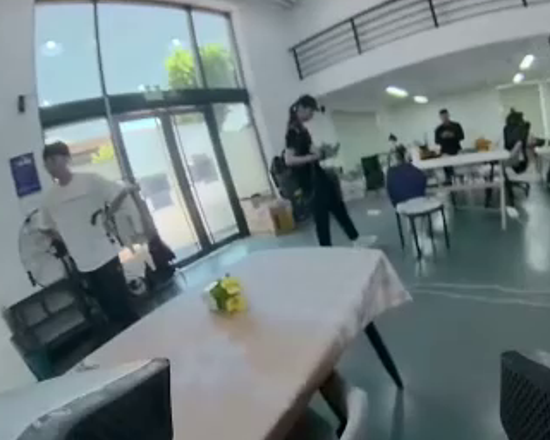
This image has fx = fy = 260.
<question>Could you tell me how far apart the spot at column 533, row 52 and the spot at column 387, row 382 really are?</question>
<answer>Close to 5.77 metres.</answer>
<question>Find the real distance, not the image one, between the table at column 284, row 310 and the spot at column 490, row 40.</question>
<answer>About 4.71 metres, straight-line.</answer>
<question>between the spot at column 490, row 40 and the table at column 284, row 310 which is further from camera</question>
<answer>The spot at column 490, row 40, by depth.</answer>
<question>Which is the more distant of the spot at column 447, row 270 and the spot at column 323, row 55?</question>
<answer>The spot at column 323, row 55 is further.</answer>
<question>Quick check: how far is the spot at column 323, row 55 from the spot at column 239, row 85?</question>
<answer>Somewhere around 1.85 metres.</answer>
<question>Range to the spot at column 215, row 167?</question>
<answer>4.65 metres from the camera.</answer>
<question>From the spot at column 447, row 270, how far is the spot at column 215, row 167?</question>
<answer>I get 4.01 metres.</answer>
